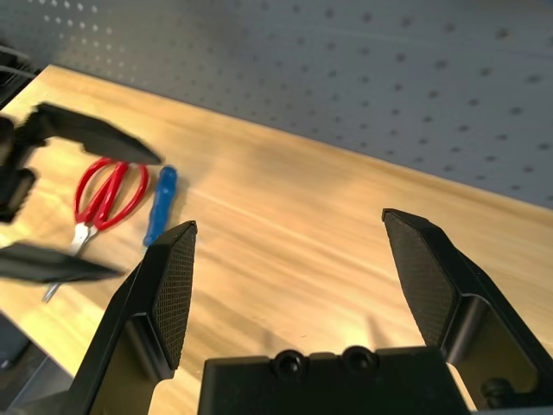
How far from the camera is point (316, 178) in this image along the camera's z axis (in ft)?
1.13

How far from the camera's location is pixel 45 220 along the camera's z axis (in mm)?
401

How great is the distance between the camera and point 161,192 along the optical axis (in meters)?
0.35

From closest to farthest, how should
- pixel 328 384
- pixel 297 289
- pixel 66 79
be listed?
1. pixel 328 384
2. pixel 297 289
3. pixel 66 79

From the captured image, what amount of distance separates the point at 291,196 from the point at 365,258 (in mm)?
95

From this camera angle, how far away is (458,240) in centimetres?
29.0

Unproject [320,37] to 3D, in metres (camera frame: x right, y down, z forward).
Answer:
(0.037, -0.130, 0.258)

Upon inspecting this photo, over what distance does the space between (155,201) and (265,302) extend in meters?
0.15

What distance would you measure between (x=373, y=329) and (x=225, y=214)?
0.579ft

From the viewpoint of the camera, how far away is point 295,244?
320 millimetres

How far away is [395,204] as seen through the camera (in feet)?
1.03

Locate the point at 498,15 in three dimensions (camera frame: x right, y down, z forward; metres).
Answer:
(0.130, -0.110, 0.194)

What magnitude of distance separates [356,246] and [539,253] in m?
0.14

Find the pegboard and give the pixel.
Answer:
(346, 78)

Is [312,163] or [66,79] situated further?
[66,79]

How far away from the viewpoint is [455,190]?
312 millimetres

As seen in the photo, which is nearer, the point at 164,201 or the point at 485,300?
the point at 485,300

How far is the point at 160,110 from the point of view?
449 mm
